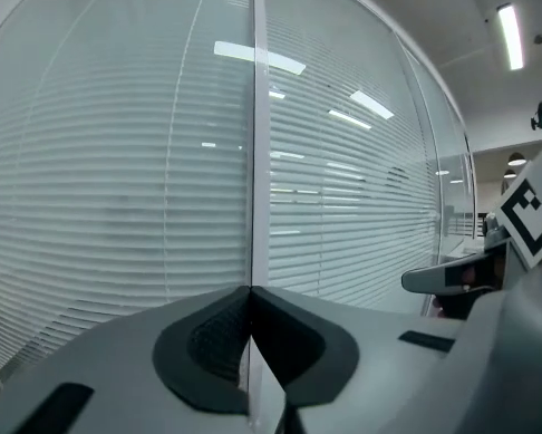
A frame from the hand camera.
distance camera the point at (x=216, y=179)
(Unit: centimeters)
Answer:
26.3 centimeters.
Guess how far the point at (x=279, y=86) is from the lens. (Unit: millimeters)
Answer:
298 millimeters.
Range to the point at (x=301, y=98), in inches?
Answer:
12.7 inches.
